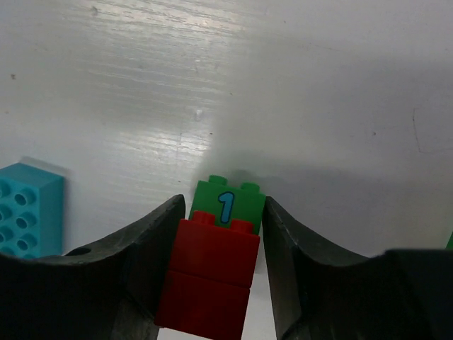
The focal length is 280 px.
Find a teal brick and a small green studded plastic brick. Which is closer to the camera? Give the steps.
Teal brick: at (30, 190), depth: about 15.7 cm
Small green studded plastic brick: at (230, 203), depth: about 13.0 cm
Comparison: 13.0 < 15.7
Closer: small green studded plastic brick
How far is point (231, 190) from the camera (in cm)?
13.3
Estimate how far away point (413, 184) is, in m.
0.139
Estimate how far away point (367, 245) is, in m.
0.154
